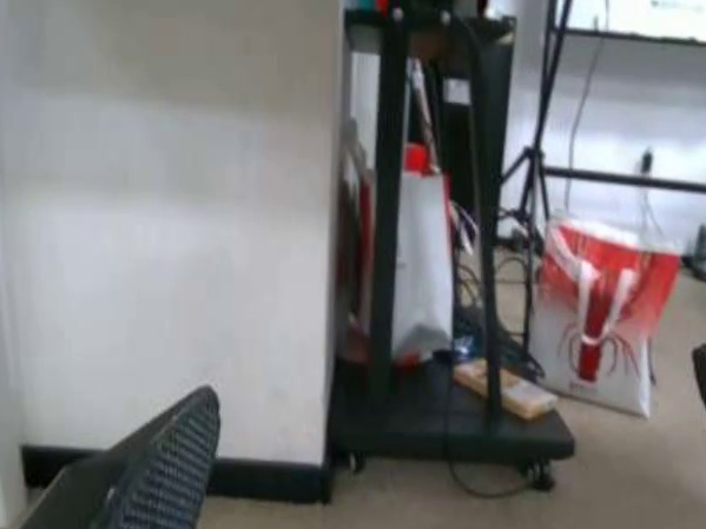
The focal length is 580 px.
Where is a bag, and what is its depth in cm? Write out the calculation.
Location: (606, 283)
Opposite edges: (535, 303), (656, 327)
Apparent size = √((656 - 535)² + (327 - 303)²) = 123 px
True size ≈ 26.3 cm
Depth = focal length × true size / apparent size = 580 × 26.3 / 123 = 124.0 cm
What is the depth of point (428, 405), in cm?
102.9
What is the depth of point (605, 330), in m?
1.272
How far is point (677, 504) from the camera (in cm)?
99.9
